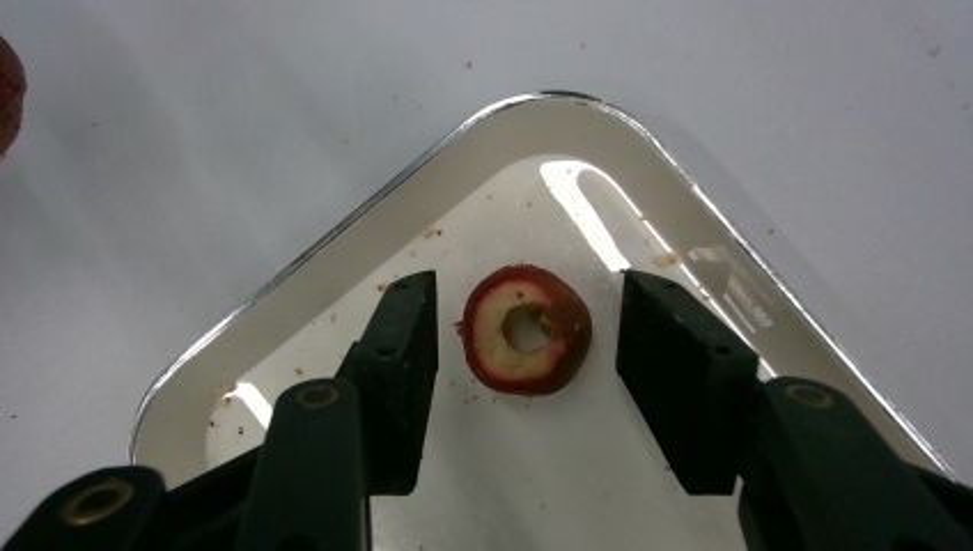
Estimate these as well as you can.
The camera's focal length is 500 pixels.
[INFO] the small cored fruit @ (x=524, y=331) width estimate: 1.1 in
